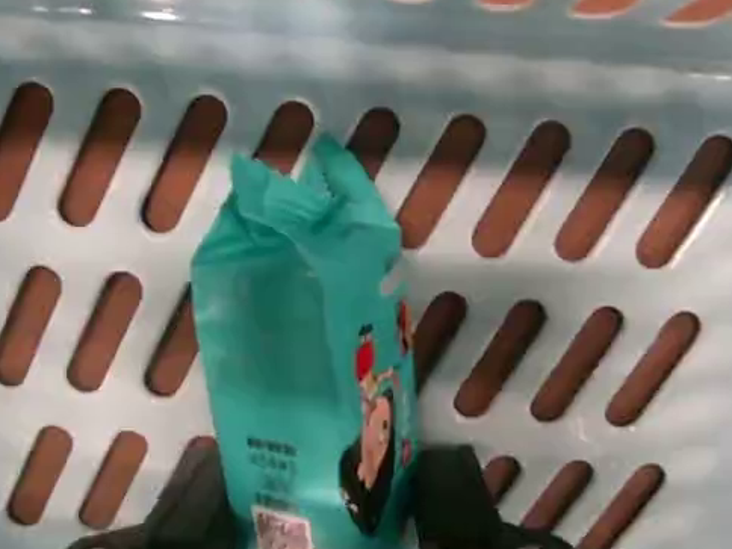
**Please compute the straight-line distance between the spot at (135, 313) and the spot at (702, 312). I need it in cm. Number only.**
15.6

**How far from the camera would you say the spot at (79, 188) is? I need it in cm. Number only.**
15.3

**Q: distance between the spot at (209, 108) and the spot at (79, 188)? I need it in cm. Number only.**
4.0

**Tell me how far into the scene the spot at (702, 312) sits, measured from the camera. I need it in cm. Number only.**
15.9

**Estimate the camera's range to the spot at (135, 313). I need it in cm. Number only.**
16.1

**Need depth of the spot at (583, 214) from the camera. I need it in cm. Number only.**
15.4

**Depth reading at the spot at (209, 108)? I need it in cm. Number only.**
14.8

